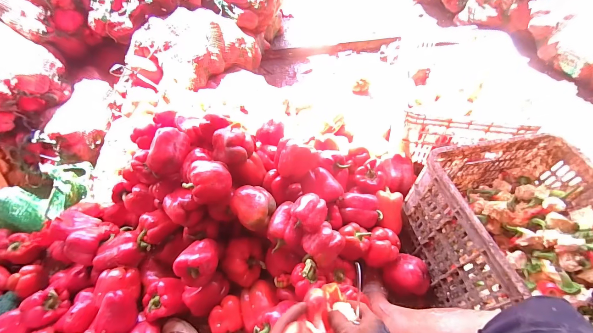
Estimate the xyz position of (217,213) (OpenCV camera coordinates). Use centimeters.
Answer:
(-19.9, 11.9, 67.4)

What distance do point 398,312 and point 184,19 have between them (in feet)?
3.673

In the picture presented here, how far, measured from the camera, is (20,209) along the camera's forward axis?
870 mm

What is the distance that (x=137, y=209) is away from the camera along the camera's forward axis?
2.500ft

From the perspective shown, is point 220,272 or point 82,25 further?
point 82,25

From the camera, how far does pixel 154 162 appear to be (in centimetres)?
64.7

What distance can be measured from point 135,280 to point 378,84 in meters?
1.243

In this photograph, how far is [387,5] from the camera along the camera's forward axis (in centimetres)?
204.5

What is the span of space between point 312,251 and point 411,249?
30.1 centimetres

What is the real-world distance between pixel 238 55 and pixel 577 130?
1.532 metres

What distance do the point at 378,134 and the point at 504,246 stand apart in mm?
536

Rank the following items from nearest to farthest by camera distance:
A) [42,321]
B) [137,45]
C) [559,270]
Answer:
[559,270]
[42,321]
[137,45]

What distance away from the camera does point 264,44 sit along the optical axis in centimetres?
150.3

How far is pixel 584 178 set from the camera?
0.592m

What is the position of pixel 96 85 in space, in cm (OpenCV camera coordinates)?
(-76.9, -31.2, 103.2)

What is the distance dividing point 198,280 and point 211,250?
70 mm

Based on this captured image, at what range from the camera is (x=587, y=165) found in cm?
58.2

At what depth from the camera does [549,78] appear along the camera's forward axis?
123.4 cm

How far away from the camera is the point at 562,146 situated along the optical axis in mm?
622

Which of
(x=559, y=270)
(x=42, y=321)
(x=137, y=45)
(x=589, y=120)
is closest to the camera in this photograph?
(x=559, y=270)

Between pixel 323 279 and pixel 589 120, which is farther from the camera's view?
pixel 589 120

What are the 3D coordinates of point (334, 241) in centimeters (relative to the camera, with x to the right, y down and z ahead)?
(8.3, 16.4, 59.0)

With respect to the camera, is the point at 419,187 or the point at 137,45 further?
the point at 137,45
